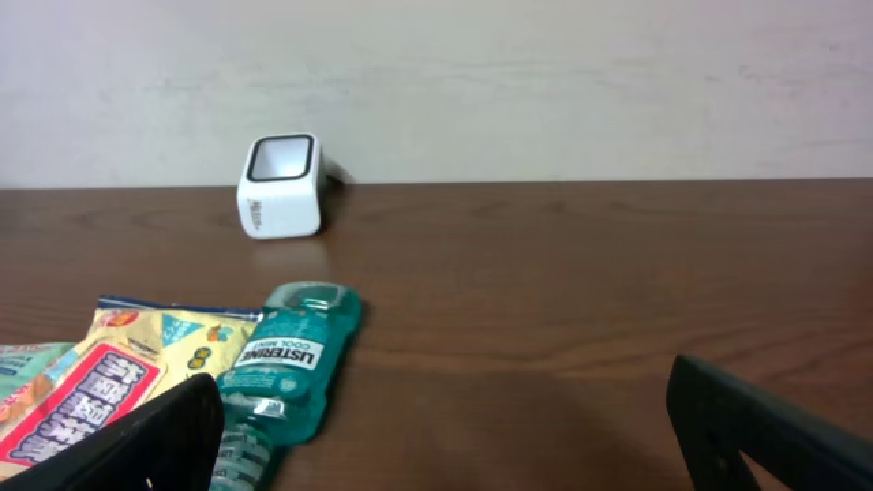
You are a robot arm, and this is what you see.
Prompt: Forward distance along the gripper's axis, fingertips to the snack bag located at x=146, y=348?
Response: Measured along the approach axis, the fingertips are short of the snack bag located at x=146, y=348 by 172 millimeters.

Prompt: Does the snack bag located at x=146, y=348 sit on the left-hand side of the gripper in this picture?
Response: yes

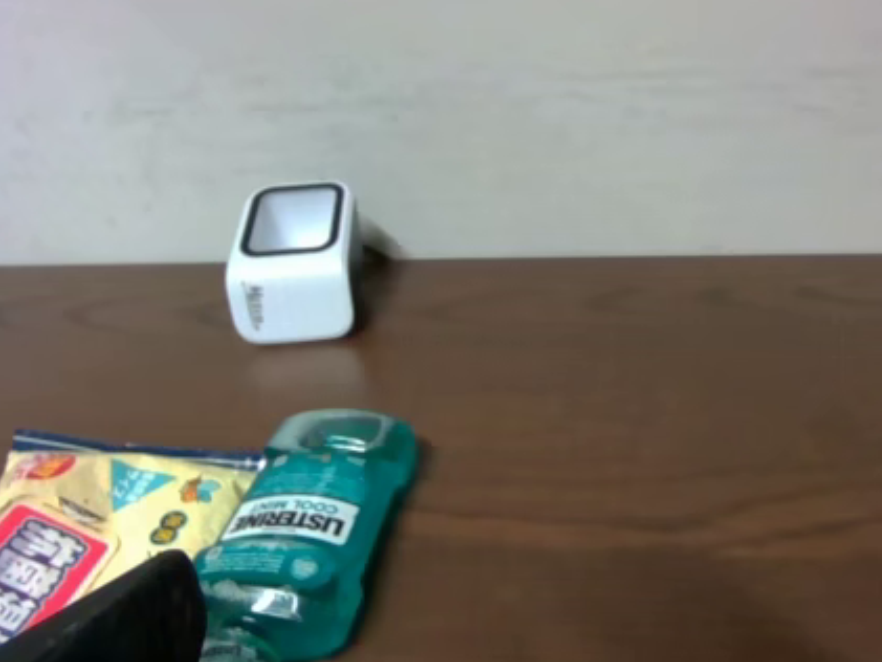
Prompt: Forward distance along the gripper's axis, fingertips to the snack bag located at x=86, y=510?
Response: Measured along the approach axis, the fingertips are short of the snack bag located at x=86, y=510 by 173 millimeters.

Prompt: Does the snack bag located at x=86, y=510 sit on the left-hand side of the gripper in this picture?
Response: yes

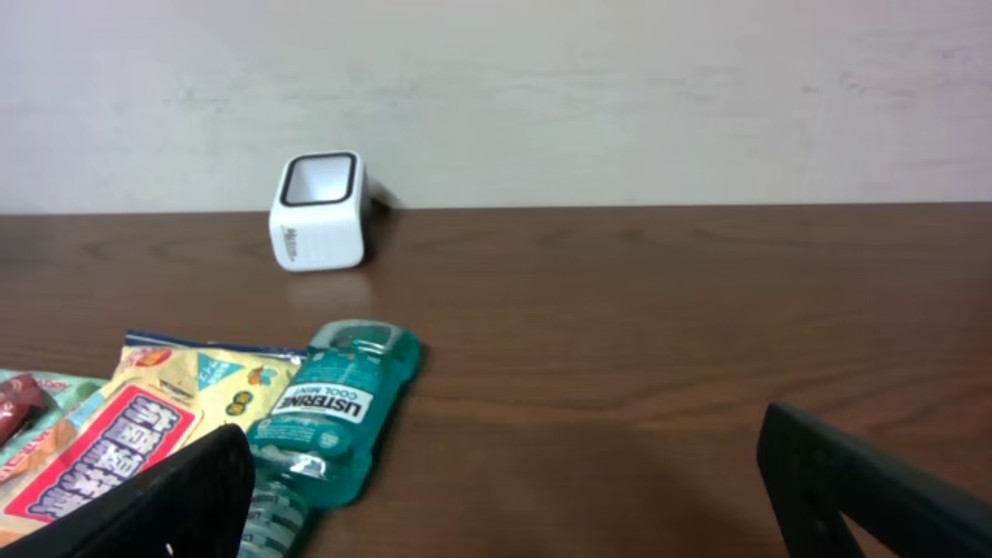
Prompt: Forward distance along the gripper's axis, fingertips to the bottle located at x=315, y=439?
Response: Measured along the approach axis, the fingertips are short of the bottle located at x=315, y=439 by 131 millimeters.

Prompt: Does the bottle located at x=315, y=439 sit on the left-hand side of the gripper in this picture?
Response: yes

